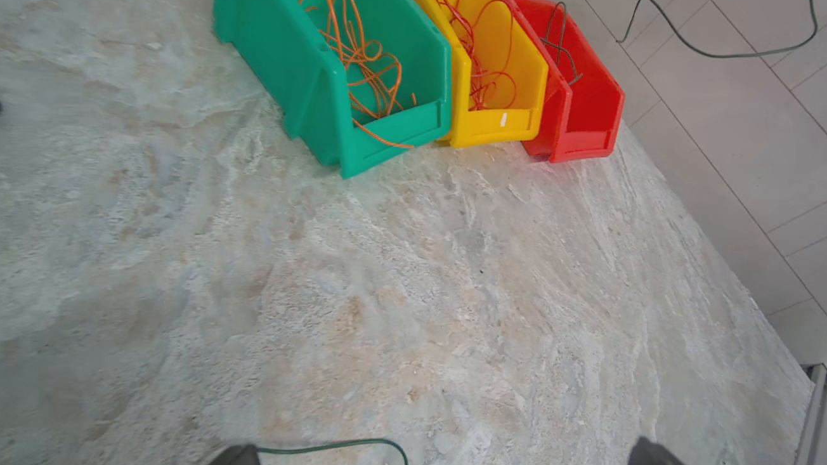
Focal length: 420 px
1. For a student exercise: find the displacement, in the gripper frame, from the fingertips to the green bin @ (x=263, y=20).
A: 4.8 in left, 2.8 in down and 9.5 in forward
B: 4.8 in right, 2.8 in up and 9.5 in forward
C: 4.8 in right, 2.8 in down and 9.5 in forward
D: 4.8 in left, 2.8 in up and 9.5 in forward
D: 4.8 in left, 2.8 in up and 9.5 in forward
